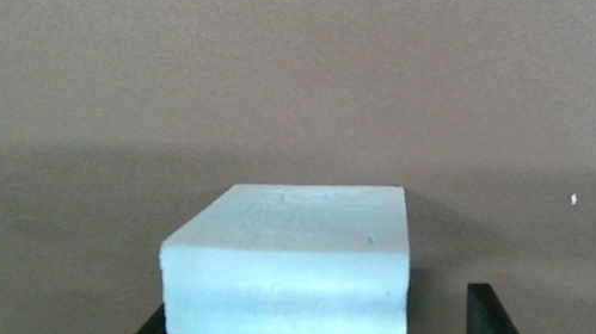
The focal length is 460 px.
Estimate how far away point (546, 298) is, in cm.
16.7
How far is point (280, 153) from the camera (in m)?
0.16
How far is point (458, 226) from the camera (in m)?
0.16
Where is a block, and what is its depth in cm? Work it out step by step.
Position in the image: (286, 279)
Edges: (165, 303), (405, 303)
Apparent span = 405 - 165 = 240 px
Physical span ≈ 5.7 cm
Depth = focal length · physical span / apparent span = 460 · 5.7 / 240 = 10.9 cm
